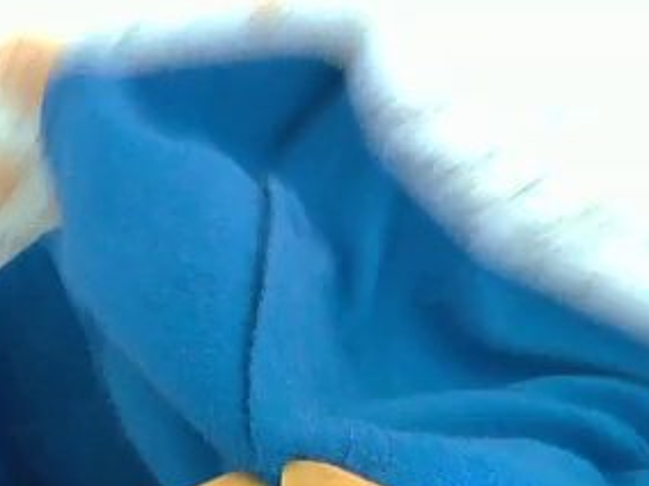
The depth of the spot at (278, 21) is 12.8 inches.
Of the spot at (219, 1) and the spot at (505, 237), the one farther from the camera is the spot at (505, 237).
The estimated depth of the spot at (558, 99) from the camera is 15.3 inches.
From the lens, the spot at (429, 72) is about 14.1 inches away.
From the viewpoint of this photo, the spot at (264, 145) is 12.7 inches away.
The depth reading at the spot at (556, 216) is 15.3 inches.
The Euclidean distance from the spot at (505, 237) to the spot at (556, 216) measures 1.1 inches.
